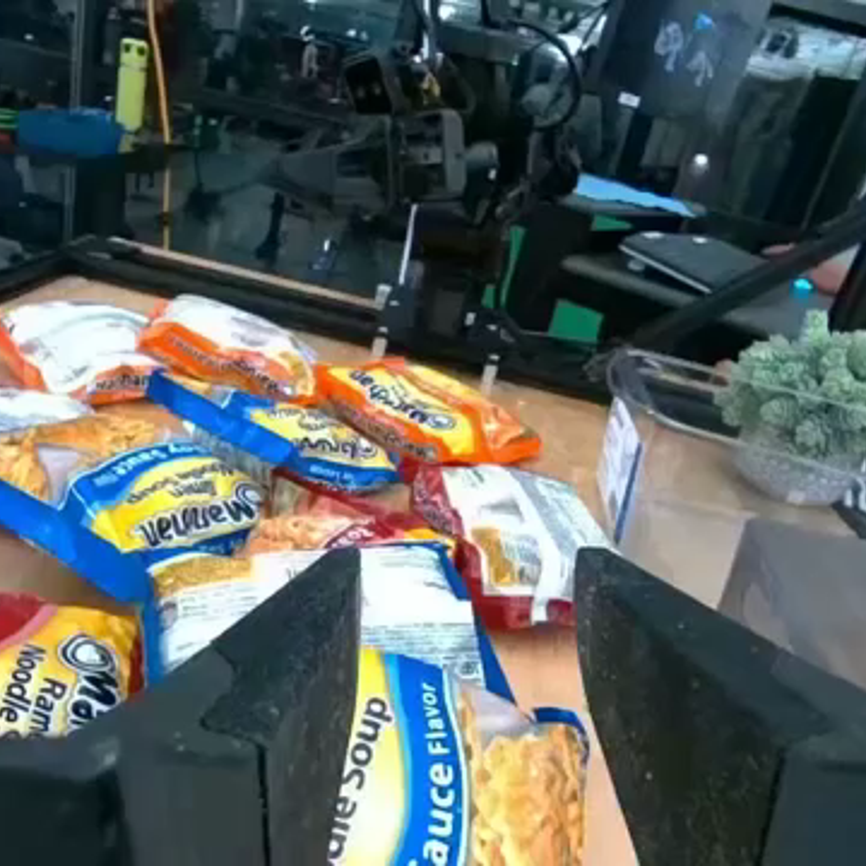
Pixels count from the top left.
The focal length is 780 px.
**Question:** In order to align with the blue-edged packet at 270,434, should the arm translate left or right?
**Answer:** left

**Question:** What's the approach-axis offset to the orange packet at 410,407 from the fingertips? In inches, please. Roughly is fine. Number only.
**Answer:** 17

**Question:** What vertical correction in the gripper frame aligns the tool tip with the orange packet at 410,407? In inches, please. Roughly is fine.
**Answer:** down: 4

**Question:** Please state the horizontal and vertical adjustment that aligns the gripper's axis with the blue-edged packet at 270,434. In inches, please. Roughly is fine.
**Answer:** left: 3, down: 3

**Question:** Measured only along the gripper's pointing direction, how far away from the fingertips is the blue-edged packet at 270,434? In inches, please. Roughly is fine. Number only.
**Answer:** 11

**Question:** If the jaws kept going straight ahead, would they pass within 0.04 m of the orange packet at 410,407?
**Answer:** no

